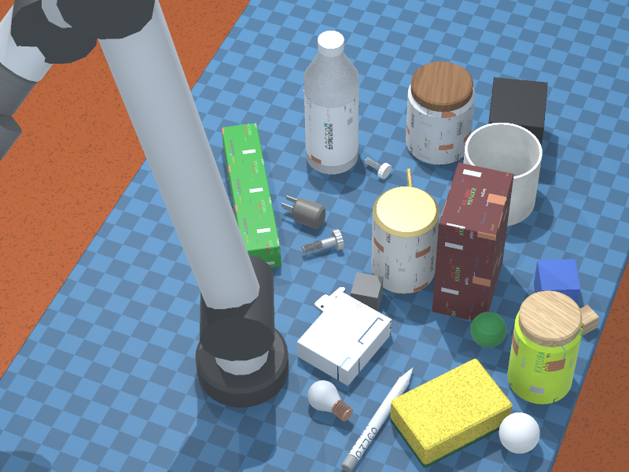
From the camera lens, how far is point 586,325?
1660 millimetres

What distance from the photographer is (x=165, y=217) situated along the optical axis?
179.5 centimetres

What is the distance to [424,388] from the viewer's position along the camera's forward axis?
1586mm

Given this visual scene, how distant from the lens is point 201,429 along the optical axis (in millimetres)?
1603

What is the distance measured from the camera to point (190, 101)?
4.322ft

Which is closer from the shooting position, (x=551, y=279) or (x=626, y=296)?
(x=551, y=279)

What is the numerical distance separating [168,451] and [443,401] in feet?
0.972

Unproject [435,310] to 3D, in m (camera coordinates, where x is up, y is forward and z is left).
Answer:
(-0.084, 1.694, -0.137)

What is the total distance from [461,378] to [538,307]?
0.117 metres

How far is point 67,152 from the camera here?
107.94 inches

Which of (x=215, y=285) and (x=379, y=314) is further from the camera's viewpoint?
(x=379, y=314)

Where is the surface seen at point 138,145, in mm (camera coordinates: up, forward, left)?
(167, 2750, 324)

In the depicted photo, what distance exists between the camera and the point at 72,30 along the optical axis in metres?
1.317

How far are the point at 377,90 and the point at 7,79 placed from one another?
687 millimetres

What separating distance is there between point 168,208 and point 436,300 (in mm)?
399

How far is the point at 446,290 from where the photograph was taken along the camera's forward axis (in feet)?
5.446

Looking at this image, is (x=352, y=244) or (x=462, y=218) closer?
(x=462, y=218)
